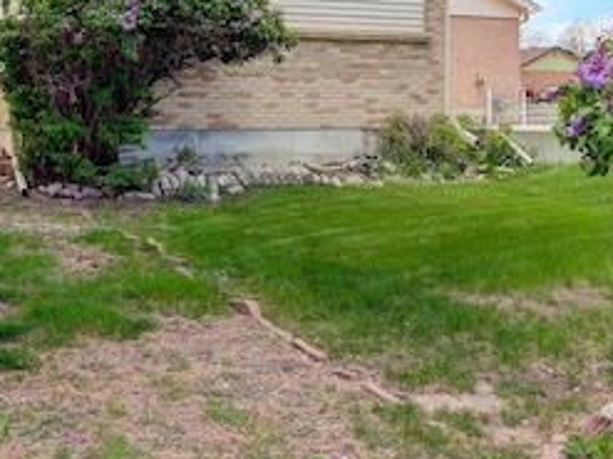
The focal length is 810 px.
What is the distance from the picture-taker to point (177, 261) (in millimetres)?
6275

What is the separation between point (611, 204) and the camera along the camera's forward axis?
9123 mm

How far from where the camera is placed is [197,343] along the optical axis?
4542 millimetres

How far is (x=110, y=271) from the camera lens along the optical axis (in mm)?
5718

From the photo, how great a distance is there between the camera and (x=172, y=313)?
5.02 meters

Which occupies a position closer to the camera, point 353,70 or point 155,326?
point 155,326

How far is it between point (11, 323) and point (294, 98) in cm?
702

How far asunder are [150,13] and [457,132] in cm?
553

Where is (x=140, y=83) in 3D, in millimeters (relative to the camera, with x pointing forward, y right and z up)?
(8612, -1819, 1597)

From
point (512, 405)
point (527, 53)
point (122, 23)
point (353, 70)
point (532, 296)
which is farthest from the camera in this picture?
point (527, 53)

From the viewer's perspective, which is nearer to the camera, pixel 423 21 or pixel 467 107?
pixel 423 21

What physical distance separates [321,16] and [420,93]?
1879 millimetres

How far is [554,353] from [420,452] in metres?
1.46

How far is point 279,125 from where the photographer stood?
10882mm

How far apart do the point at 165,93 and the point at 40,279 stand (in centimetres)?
501

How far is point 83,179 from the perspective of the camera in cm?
864

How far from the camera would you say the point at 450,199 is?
929 cm

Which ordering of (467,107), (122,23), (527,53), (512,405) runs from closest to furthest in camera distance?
(512,405), (122,23), (467,107), (527,53)

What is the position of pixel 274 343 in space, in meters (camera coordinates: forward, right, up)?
(4.66, -0.20, -0.62)

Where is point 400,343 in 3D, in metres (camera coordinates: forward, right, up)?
(4.76, 0.49, -0.61)

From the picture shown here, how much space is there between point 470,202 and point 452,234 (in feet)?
6.01

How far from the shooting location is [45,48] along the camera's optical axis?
793 cm

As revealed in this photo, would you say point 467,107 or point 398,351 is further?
point 467,107
